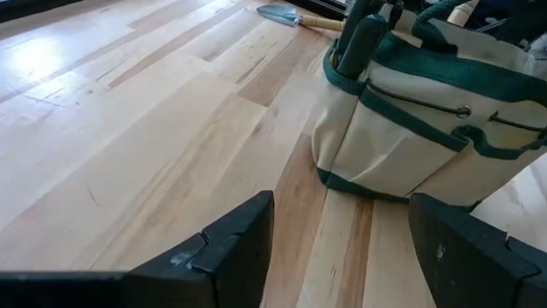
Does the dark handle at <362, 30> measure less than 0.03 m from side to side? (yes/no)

yes

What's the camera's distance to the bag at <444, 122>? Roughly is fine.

approx. 0.23 m

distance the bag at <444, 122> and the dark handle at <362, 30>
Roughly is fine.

approx. 0.09 m

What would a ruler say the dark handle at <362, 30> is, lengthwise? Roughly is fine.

approx. 0.04 m

